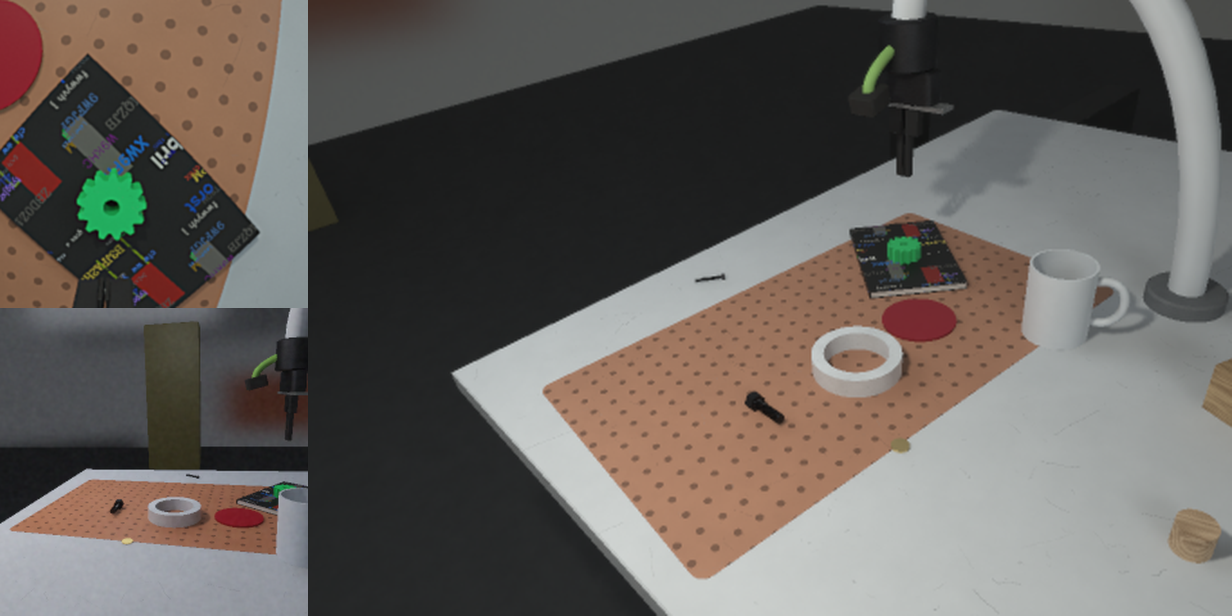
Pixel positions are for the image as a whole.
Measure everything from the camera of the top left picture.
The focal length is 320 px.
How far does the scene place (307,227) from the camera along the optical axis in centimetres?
26.9

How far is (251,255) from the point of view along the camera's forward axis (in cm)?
26.6

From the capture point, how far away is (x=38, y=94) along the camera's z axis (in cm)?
23.1

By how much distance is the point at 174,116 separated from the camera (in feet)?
0.799

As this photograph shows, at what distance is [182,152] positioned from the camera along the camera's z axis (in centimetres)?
23.7

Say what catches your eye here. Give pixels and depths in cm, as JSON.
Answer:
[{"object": "book", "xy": [140, 147], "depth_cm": 23.3}, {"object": "gear", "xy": [110, 215], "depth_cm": 21.8}]
